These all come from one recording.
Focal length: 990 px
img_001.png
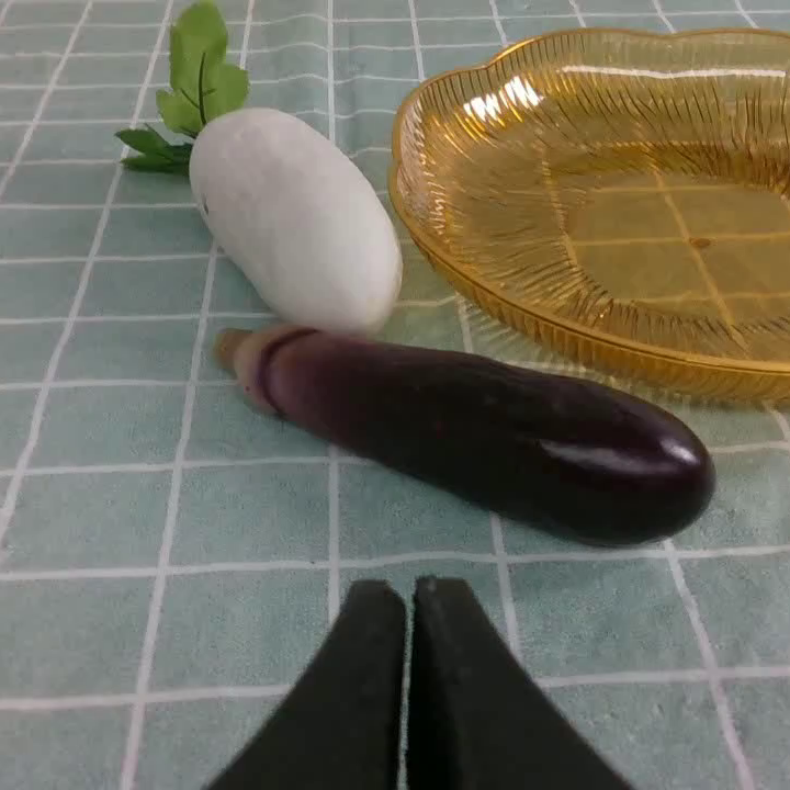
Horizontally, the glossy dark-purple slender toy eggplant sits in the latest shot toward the right.
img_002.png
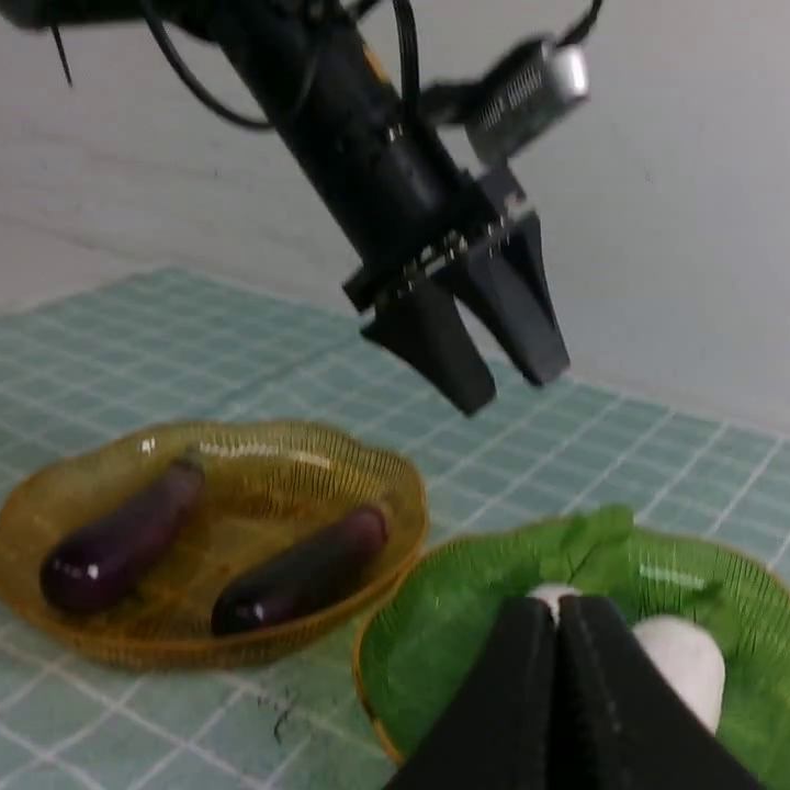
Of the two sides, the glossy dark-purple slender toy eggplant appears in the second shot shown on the left.
